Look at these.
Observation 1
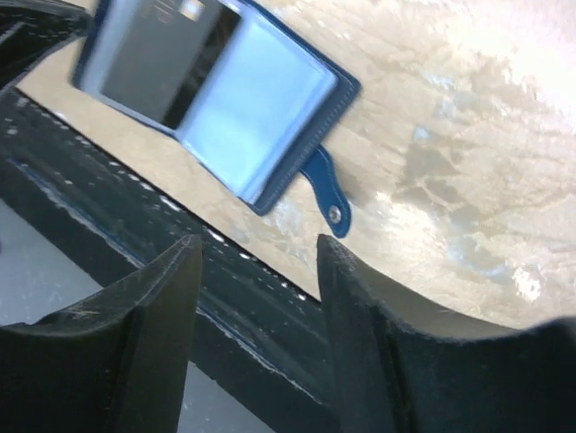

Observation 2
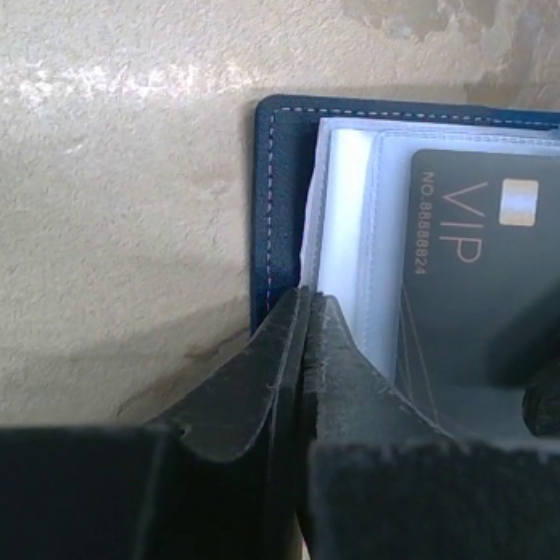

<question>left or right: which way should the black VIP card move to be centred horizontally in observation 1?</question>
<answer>right</answer>
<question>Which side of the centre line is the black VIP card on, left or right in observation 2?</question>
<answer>right</answer>
